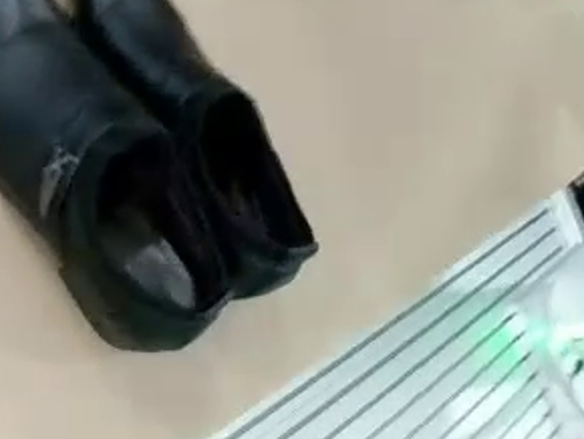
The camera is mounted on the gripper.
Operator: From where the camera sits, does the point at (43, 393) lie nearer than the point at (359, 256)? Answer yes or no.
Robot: yes
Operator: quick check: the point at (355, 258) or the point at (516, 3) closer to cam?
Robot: the point at (355, 258)
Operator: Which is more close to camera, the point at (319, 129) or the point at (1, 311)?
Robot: the point at (1, 311)
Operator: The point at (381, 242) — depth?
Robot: 24.2 inches
